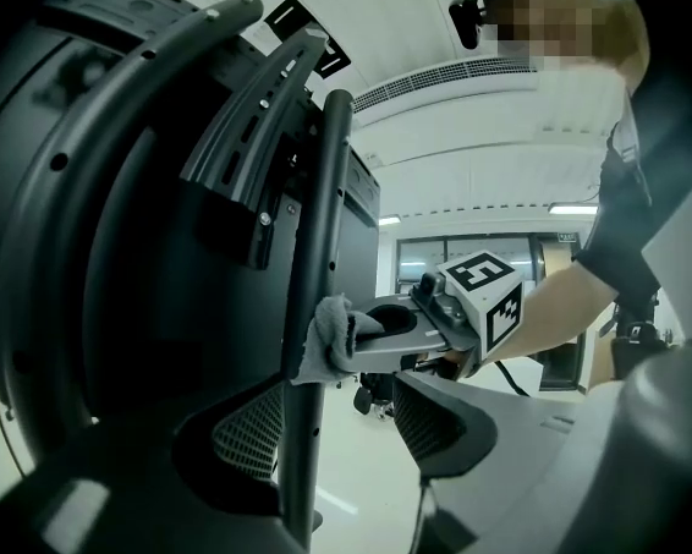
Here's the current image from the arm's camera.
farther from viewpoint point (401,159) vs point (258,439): point (401,159)
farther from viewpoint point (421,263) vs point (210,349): point (421,263)
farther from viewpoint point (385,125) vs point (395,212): point (395,212)
